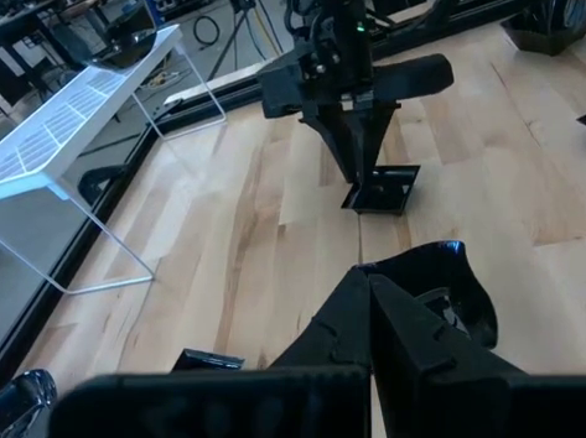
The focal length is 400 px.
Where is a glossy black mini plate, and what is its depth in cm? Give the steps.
Pixel: (383, 197)
Edges: (351, 188), (411, 190)
Size in pixels = sqrt((411 - 351)^2 + (190 - 188)^2) = 60 px
Real size: about 6.2 cm
Depth = focal length * real size / size in pixels = 400 * 6.2 / 60 = 41.3 cm
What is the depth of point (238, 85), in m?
0.72
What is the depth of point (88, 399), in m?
0.04
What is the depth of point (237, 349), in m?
0.32
